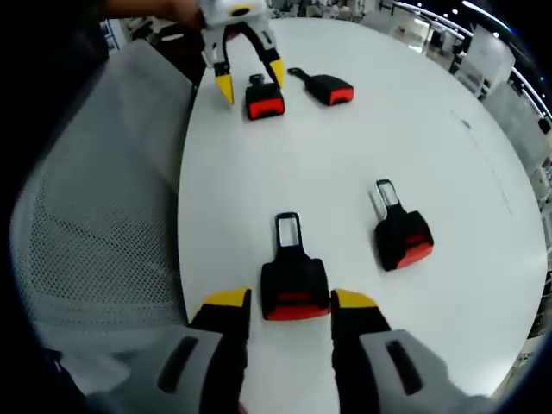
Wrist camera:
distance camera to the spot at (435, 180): 0.177 metres
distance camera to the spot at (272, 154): 0.198 metres
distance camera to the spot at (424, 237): 0.120 metres
